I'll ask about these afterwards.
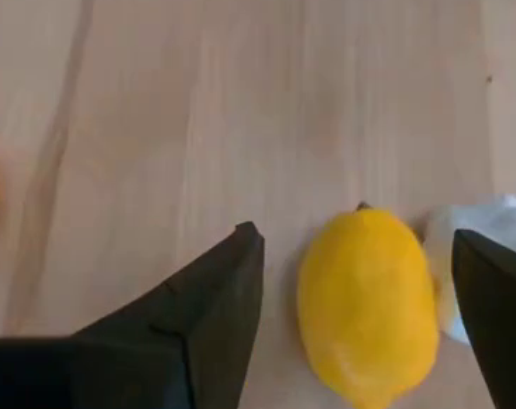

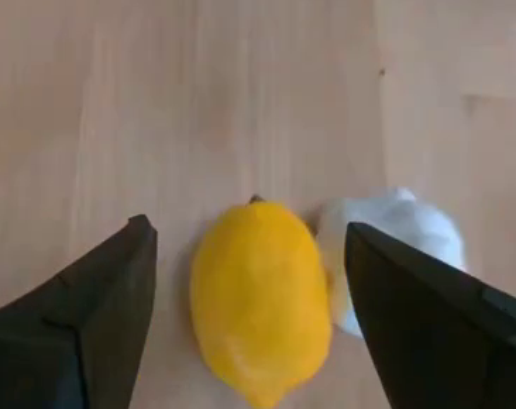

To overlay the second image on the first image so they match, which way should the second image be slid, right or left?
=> right
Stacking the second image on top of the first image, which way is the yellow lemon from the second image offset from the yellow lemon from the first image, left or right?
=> left
